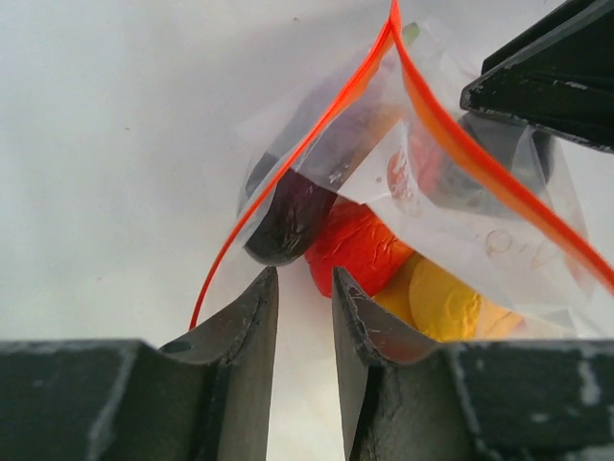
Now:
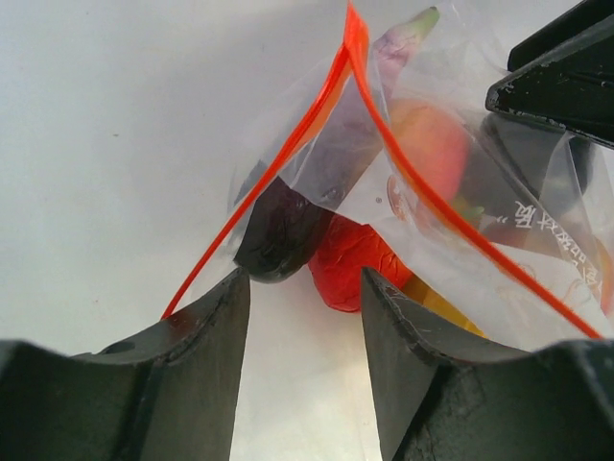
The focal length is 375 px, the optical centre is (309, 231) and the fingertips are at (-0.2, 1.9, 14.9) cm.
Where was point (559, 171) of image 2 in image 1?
[525, 160]
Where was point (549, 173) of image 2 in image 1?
[515, 162]
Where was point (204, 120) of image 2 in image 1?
[210, 119]
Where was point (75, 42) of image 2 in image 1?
[95, 46]
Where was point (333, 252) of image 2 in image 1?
[331, 241]
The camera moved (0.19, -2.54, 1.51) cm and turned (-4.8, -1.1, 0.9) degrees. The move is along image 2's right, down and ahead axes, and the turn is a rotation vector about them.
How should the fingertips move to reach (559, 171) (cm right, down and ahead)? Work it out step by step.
Match in image 1: (525, 160)
Lens distortion: small
Corrected for the turn = (525, 160) rotated by (4.8, 1.1, -0.9) degrees = (538, 122)
Shift in y = 122 - 171 = -49 px
Pixels from centre = 122 - 231 = -109 px
Depth = (focal length × move down - pixels from centre × move ahead) / shift = (375 × (-2.54) - (-109) × 1.51) / (-49) = (-952.5 - (-164.59)) / (-49) = -787.91 / (-49) = 16.1 cm
Right of the camera ≈ 10.9 cm
Down from the camera ≈ -2.6 cm
From the fingertips = (right, down, depth) - fingertips = (10.9, -2.6, 16.1) - (-0.2, 1.9, 14.9) = (11.1, -4.5, 1.2) cm
Would the fingertips close on that exact spot? no
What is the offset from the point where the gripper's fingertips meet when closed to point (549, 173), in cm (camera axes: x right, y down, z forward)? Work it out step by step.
Match in image 1: (515, 162)
Lens distortion: small
Corrected for the turn = (515, 162) rotated by (4.8, 1.1, -0.9) degrees = (527, 125)
Shift in y = 125 - 173 = -48 px
Pixels from centre = 125 - 231 = -106 px
Depth = (focal length × move down - pixels from centre × move ahead) / shift = (375 × (-2.54) - (-106) × 1.51) / (-48) = (-952.5 - (-160.06)) / (-48) = -792.44 / (-48) = 16.5 cm
Right of the camera = (x - centre x) × depth / focal length = (549 - 309) × 16.5 / 375 = 10.6 cm
Down from the camera = (y - centre y) × depth / focal length = (173 - 231) × 16.5 / 375 = -2.6 cm
From the fingertips = (right, down, depth) - fingertips = (10.6, -2.6, 16.5) - (-0.2, 1.9, 14.9) = (10.8, -4.5, 1.6) cm
Would the fingertips close on that exact spot? no
